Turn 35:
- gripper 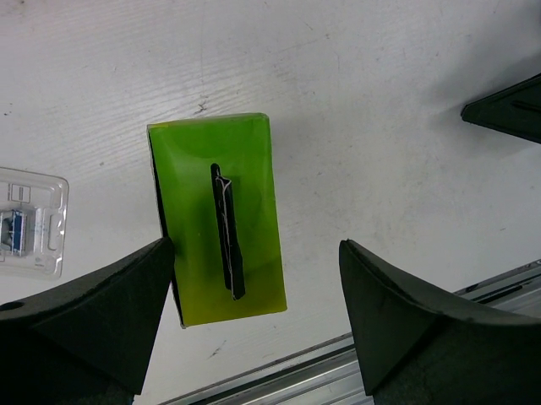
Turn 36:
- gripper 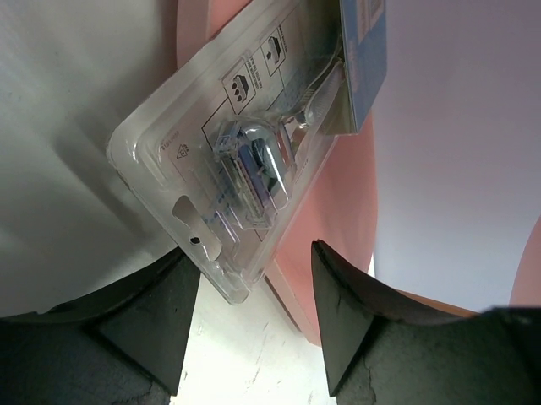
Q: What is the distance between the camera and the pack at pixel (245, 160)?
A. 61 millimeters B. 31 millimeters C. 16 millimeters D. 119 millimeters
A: D
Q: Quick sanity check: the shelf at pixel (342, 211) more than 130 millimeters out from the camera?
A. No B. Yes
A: B
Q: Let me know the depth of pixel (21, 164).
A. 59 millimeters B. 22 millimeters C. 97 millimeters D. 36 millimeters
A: C
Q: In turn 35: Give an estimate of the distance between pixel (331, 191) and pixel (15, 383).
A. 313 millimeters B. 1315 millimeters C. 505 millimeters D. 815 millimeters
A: A
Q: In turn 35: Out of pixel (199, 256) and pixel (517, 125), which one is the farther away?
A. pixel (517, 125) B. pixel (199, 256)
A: A
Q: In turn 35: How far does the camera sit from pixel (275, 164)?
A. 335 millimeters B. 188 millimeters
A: A
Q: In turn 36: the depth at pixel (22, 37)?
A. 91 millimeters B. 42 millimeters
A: A
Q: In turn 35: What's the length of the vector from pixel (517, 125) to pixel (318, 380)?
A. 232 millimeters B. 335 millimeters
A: B
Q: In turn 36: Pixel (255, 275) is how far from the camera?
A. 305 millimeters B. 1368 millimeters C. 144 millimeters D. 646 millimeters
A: C
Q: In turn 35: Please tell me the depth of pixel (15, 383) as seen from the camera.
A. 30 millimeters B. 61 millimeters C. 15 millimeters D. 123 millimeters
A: B
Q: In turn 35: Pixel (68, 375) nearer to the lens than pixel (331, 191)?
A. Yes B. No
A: A
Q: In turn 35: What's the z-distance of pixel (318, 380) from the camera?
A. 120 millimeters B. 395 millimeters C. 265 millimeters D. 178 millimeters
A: B
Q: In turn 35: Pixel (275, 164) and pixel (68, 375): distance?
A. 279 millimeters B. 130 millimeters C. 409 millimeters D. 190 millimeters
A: A
